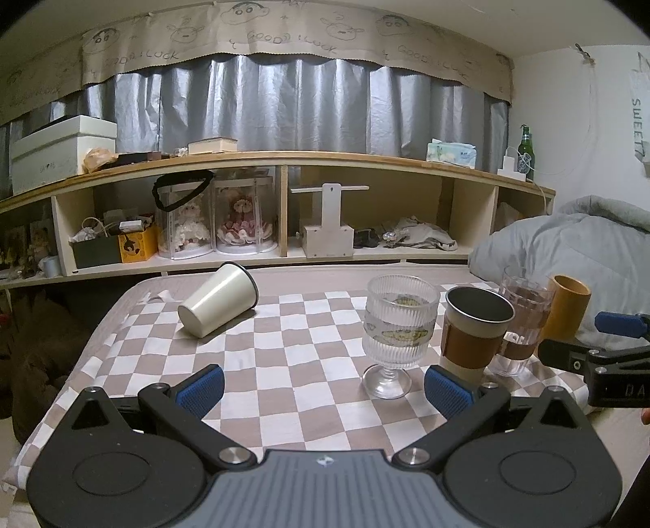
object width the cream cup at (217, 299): 67 millimeters.
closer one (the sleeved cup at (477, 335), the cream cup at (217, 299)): The sleeved cup.
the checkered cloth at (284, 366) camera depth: 361 millimeters.
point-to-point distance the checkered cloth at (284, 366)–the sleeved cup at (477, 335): 225 millimeters.
